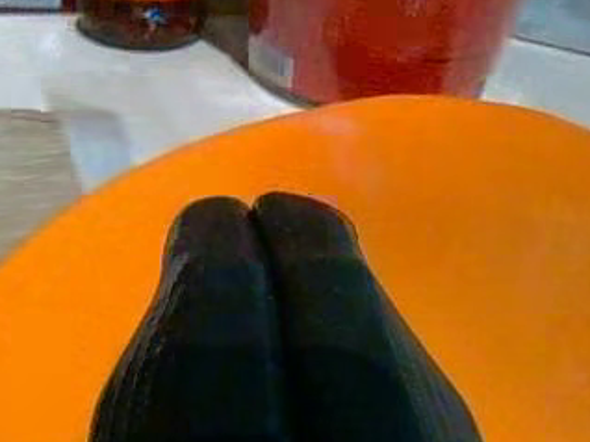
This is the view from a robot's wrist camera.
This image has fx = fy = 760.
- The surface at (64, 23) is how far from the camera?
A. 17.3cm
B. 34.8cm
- B
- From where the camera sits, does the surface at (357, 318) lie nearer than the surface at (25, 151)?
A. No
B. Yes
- B
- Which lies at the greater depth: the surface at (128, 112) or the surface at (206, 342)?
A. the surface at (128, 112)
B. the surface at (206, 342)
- A
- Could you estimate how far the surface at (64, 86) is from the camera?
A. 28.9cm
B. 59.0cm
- A
